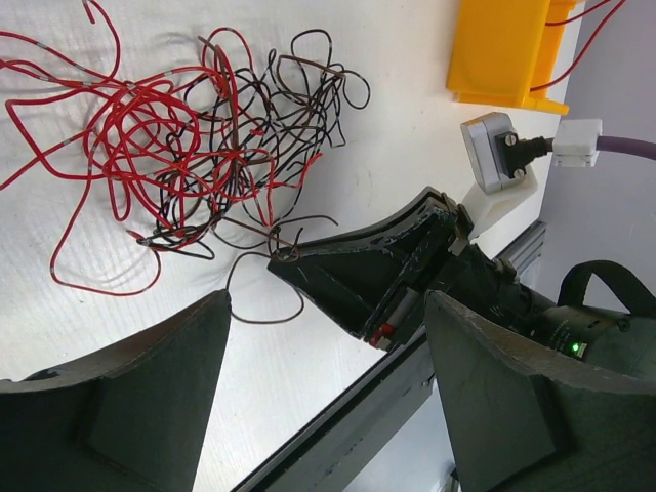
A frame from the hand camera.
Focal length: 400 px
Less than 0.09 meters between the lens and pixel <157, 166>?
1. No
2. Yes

1.

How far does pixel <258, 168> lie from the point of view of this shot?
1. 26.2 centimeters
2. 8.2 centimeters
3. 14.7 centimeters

1.

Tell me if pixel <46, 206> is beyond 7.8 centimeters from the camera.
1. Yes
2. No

1.

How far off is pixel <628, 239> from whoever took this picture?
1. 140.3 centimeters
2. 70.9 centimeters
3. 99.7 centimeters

2.

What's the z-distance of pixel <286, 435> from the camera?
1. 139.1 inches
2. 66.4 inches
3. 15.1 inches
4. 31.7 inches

3.

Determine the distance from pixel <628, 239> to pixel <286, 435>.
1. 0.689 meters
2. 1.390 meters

1.

